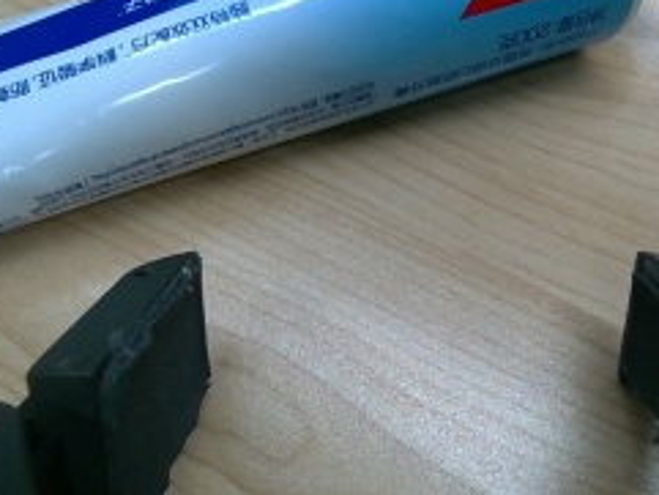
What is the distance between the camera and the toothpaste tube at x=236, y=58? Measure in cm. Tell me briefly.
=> The distance from the camera to the toothpaste tube at x=236, y=58 is 10.9 cm.
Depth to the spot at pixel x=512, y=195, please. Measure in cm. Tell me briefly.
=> The spot at pixel x=512, y=195 has a depth from the camera of 12.3 cm.
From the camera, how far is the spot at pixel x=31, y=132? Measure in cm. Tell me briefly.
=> The camera is separated from the spot at pixel x=31, y=132 by 10.8 cm.
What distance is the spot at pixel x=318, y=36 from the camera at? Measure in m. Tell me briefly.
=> The spot at pixel x=318, y=36 sits 0.110 m from the camera.
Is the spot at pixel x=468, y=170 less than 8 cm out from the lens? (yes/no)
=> No
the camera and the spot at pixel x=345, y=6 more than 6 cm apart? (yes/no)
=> Yes
